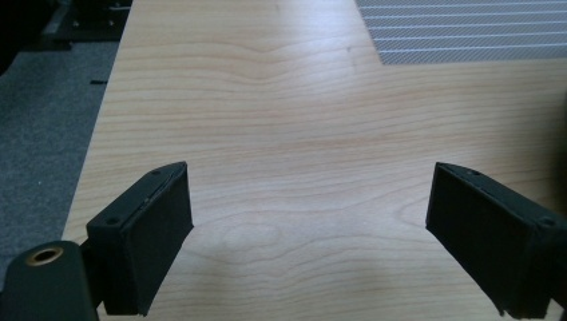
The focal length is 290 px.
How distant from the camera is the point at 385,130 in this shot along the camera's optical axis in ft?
0.515

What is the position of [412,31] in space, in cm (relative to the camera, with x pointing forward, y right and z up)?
(20.5, 9.1, 9.2)

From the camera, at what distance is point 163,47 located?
0.186 m

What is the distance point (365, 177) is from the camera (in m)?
0.142

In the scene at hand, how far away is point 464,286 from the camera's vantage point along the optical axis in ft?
0.383

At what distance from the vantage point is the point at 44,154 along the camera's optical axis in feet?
2.807

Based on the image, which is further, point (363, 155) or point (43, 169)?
point (43, 169)

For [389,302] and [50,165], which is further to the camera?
[50,165]

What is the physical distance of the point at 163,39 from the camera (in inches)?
7.47

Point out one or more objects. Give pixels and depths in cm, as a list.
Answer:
- striped mat (470,30): 20.8 cm

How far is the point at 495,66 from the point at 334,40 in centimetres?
10.6

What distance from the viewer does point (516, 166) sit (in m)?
0.148

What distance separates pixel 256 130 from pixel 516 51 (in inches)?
7.44

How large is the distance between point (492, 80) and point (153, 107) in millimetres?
206

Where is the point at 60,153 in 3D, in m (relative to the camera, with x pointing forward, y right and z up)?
(0.858, -0.664, 0.023)

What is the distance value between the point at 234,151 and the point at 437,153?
0.105 meters

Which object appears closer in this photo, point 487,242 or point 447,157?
point 487,242

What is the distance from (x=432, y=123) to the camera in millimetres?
161
